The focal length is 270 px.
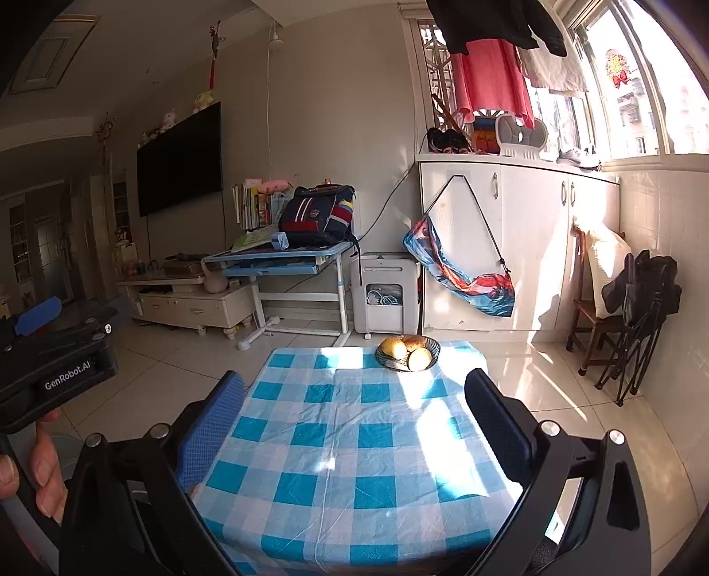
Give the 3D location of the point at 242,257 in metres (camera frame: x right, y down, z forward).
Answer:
(-0.539, -0.189, 1.219)

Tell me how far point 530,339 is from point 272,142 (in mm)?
1974

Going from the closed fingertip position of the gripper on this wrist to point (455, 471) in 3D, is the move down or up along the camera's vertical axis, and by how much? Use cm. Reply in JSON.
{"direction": "down", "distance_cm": 20.3}

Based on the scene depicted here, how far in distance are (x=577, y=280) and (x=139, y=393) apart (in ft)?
7.992

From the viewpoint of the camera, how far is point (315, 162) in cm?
149.5

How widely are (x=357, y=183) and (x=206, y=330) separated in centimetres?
146.8

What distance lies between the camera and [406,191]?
1436 millimetres

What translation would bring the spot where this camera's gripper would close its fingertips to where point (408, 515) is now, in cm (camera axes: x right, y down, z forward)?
(6.3, 22.7, 11.7)

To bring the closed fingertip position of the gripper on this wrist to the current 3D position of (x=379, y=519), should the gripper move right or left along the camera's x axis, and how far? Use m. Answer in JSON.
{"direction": "right", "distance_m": 0.029}

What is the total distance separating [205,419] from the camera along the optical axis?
0.079 m

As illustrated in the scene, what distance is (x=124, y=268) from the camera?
192.8cm

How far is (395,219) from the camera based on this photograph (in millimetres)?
1507

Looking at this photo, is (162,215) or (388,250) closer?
(388,250)

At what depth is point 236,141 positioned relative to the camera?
1540mm

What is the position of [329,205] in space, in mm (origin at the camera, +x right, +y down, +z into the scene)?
(-114, -417, 1195)

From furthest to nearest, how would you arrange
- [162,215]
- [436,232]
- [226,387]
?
[162,215] → [436,232] → [226,387]

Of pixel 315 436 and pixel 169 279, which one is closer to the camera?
pixel 315 436

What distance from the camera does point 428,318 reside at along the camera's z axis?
1407 millimetres

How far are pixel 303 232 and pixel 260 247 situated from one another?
319mm

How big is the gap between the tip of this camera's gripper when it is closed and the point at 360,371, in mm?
450

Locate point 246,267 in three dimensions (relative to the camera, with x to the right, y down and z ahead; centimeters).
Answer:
(-56.4, -15.4, 133.2)

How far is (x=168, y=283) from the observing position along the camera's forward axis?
5.473ft

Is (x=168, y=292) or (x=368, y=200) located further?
(x=168, y=292)

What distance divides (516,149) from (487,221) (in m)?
0.592

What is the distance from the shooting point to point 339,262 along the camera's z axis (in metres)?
1.438

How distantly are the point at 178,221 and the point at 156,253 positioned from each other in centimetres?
51.3

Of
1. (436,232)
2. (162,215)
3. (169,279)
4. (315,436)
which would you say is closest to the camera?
(315,436)
